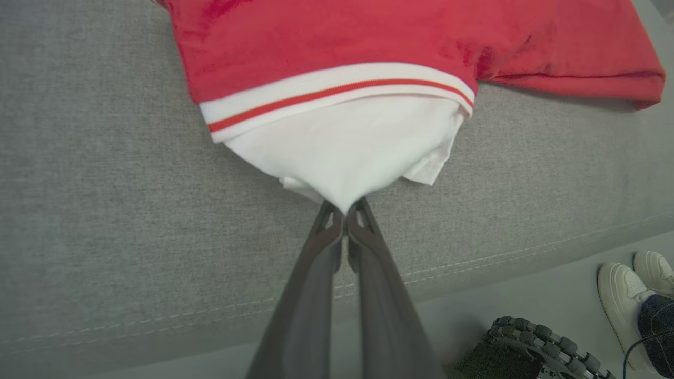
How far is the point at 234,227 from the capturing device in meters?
0.13

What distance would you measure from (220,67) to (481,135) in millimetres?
168

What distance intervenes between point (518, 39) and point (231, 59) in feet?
0.58

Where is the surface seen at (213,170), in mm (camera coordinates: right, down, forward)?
(-62, -5, 129)

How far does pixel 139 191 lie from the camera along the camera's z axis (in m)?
0.12

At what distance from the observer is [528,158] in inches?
7.54

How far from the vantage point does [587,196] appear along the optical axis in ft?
0.70

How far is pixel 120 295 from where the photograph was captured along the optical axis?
11.6 cm

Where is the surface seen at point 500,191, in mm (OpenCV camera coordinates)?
(117, 8, 182)

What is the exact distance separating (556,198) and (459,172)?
0.323ft

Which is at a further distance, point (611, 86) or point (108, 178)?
point (611, 86)

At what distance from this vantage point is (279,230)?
13.7 cm

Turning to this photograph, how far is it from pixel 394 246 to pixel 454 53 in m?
0.12

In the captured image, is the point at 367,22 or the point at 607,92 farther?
the point at 607,92

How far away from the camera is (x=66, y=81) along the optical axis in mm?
117

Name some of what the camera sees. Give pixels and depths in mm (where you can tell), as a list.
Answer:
- white fabric (347,153)
- grey cushion (106,237): 114 mm

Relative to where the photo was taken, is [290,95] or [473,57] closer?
[290,95]

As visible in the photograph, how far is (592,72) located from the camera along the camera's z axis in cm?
19.4
